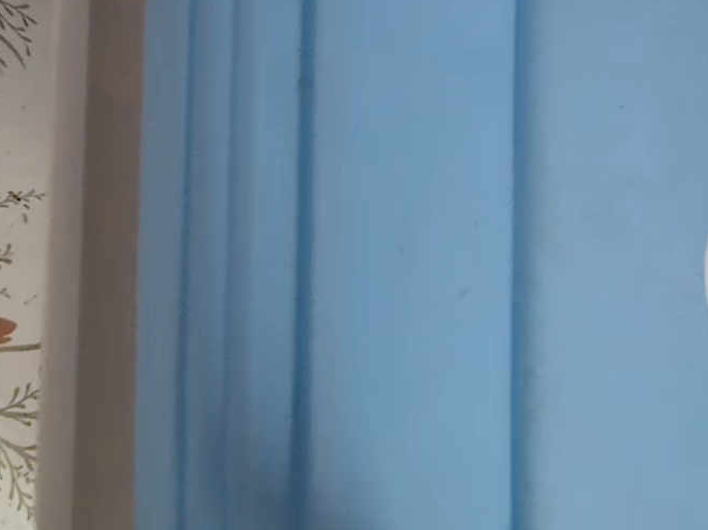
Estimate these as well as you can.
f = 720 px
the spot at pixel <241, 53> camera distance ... 8.8 centimeters
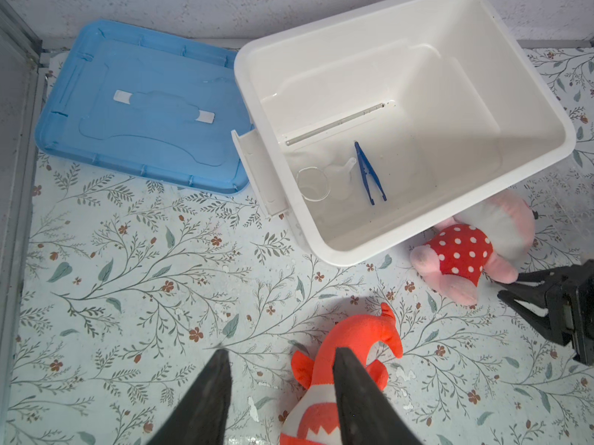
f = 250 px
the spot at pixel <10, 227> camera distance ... 37.7 centimeters
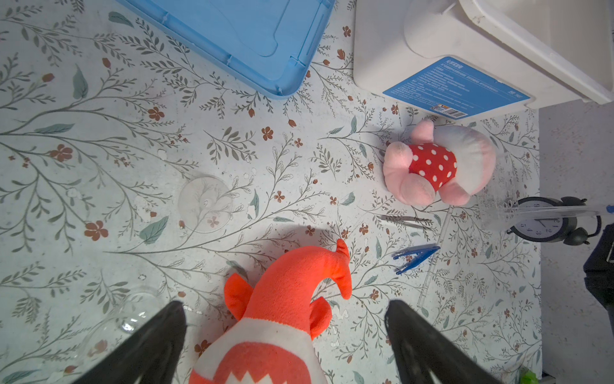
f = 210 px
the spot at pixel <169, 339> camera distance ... 8.7 centimeters
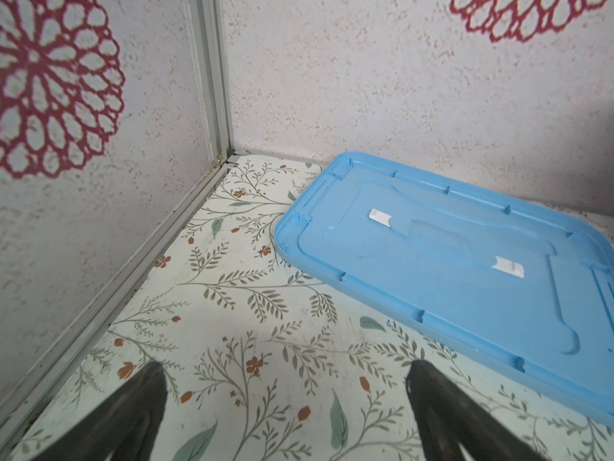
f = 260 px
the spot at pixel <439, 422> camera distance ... 8.5 centimeters
